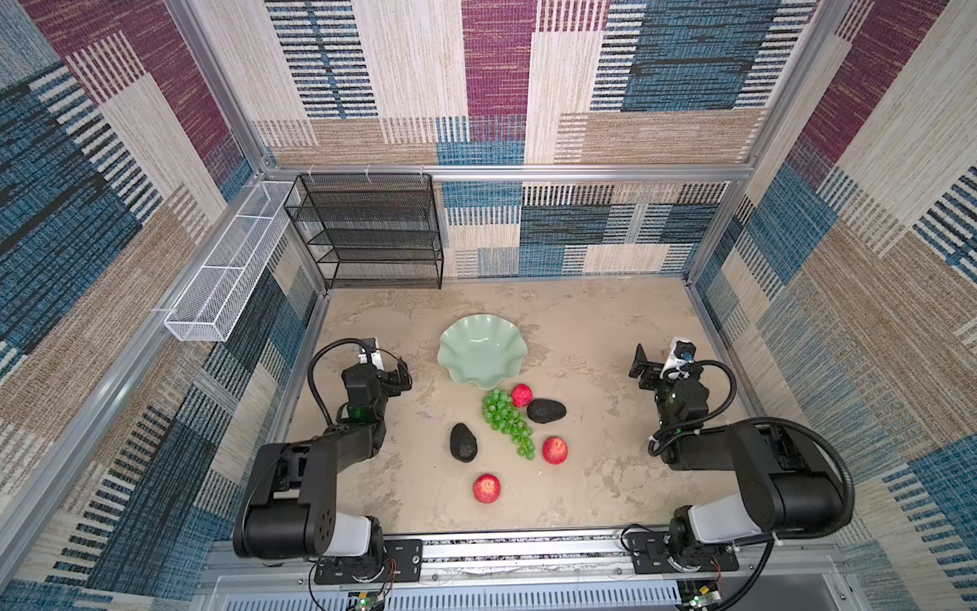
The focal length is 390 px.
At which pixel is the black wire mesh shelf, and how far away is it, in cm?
(362, 230), 112.6 cm
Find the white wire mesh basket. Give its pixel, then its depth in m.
(207, 311), 0.712 m
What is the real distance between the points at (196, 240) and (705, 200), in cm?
121.9
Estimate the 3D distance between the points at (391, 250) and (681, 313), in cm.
88.9
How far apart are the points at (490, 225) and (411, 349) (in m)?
0.42
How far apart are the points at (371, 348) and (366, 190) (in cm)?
45.8
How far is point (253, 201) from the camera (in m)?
0.89
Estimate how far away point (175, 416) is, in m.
0.70
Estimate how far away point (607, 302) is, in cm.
119.1
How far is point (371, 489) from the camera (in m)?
0.84
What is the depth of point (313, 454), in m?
0.47
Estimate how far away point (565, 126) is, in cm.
89.8
